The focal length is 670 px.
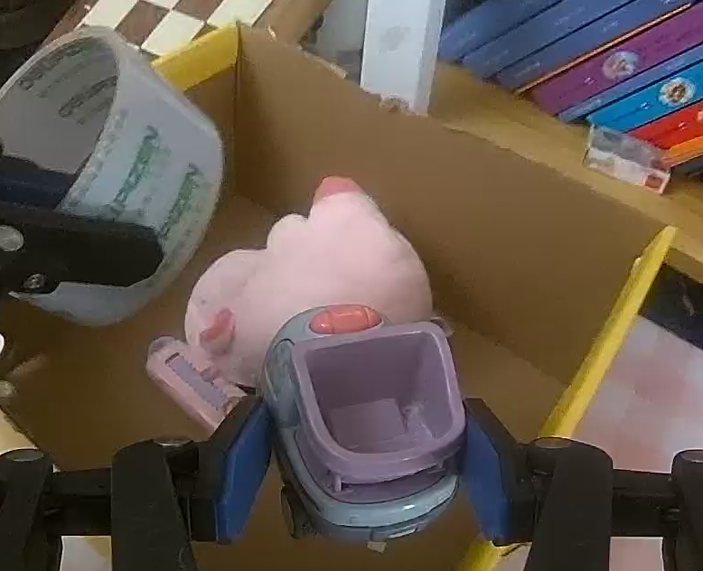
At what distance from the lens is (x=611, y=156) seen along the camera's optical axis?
38.6cm

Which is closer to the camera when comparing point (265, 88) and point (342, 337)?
point (342, 337)

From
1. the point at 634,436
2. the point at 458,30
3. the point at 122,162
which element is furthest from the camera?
the point at 458,30

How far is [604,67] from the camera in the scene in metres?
0.386

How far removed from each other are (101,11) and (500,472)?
40.7 centimetres

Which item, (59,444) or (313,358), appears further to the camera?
(59,444)

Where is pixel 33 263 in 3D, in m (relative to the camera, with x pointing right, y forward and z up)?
(-0.071, 0.139, 0.004)

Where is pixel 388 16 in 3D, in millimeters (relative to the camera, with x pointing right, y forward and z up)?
(20, 358, 150)

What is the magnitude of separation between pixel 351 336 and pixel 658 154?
32.7 cm

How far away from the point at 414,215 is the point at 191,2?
0.196 metres

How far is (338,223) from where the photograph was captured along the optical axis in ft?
0.957

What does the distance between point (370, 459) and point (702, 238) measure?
321mm

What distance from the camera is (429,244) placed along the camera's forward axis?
33.4 cm

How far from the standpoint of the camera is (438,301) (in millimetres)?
354

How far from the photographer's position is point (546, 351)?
32.9 cm

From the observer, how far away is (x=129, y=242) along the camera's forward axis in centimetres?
16.2

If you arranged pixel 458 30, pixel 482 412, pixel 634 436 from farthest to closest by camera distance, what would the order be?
pixel 458 30, pixel 634 436, pixel 482 412

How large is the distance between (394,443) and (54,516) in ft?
0.243

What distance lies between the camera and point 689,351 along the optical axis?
35.8 centimetres

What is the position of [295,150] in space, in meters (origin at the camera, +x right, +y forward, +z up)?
(-0.030, 0.354, 0.072)

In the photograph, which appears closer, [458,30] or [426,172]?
[426,172]

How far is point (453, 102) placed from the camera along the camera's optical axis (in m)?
0.434
